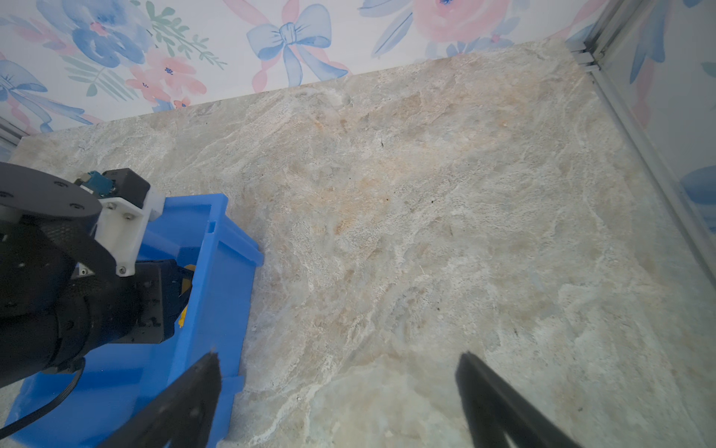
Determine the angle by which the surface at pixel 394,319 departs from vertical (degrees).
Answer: 90°.
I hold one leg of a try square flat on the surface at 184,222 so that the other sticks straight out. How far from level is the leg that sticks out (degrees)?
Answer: 4°.
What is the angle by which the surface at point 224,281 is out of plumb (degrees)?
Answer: 4°.
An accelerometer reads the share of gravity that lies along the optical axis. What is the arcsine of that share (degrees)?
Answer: 66°.
